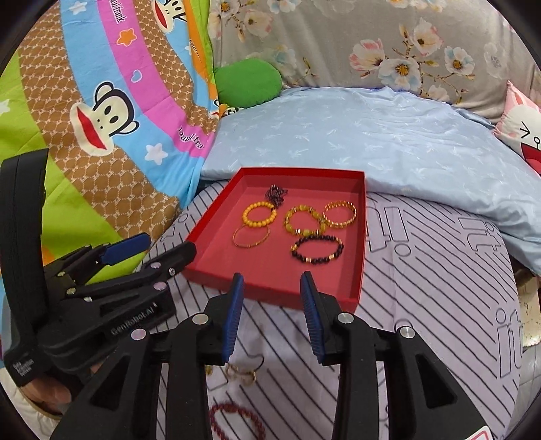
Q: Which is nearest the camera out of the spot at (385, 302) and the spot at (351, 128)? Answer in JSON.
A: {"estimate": "spot at (385, 302)"}
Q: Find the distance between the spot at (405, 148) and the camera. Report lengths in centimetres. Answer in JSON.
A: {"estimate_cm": 39.2}
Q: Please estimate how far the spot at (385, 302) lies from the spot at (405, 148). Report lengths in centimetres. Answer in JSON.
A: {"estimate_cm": 37.0}
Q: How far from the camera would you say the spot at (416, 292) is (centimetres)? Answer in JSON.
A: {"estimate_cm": 21.1}
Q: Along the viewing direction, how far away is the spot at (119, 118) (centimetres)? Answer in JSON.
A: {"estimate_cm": 37.5}
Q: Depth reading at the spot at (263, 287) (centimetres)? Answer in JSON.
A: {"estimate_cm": 21.3}
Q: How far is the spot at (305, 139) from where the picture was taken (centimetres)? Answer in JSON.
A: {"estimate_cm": 48.1}
